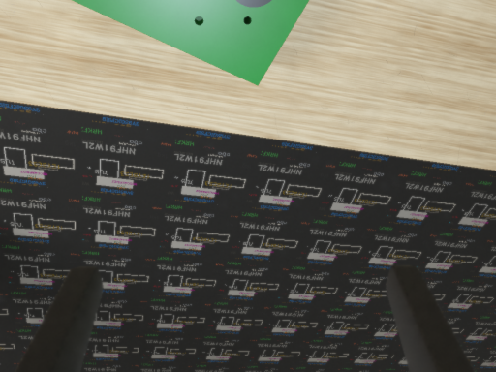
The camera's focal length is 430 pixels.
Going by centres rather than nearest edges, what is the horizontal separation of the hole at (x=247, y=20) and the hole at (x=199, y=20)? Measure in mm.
49
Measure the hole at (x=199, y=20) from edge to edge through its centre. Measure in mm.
9
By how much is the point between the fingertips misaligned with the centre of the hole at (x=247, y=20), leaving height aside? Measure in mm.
84
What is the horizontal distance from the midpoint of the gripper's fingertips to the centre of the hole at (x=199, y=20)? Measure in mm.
74
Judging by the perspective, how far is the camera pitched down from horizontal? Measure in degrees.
49
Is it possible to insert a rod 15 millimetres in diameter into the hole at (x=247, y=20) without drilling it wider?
no
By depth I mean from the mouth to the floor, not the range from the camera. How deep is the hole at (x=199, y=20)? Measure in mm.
13
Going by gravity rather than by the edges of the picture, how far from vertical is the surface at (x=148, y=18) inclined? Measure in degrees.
90
